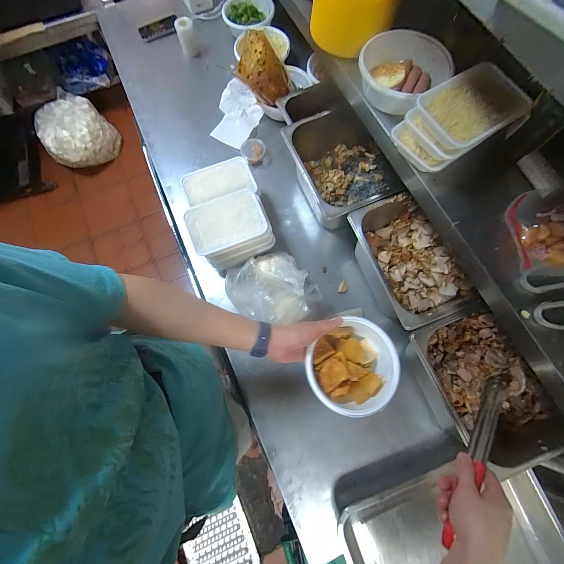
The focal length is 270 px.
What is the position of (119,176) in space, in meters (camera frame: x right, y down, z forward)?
(-1.118, -0.722, 1.875)

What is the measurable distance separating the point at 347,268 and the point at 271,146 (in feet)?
1.50

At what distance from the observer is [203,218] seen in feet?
1.98

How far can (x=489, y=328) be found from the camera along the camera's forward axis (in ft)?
1.83

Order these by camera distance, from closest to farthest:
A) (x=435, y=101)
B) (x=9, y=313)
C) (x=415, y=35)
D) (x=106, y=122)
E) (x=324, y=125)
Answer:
(x=9, y=313), (x=435, y=101), (x=415, y=35), (x=324, y=125), (x=106, y=122)

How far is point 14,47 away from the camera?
157.6 cm

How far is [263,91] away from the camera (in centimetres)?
75.5

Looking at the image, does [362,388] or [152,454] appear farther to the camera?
[362,388]

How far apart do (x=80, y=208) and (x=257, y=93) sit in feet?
5.74

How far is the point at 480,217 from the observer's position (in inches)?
19.43

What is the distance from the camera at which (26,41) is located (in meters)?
1.54

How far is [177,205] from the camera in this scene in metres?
0.78

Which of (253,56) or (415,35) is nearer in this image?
(415,35)

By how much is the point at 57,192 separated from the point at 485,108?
233.0 centimetres

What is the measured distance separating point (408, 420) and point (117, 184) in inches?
84.91

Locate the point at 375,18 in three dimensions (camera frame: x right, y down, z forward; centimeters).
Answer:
(18.6, -52.4, 54.4)

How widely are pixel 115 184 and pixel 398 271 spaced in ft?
6.59

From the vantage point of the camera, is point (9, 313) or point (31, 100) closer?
point (9, 313)

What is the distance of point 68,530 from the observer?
183mm

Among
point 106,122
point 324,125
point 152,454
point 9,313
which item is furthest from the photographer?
point 106,122

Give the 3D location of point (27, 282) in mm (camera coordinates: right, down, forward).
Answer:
(-236, 0, 254)

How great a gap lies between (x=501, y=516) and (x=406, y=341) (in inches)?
13.94

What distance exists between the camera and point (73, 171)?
1834 millimetres
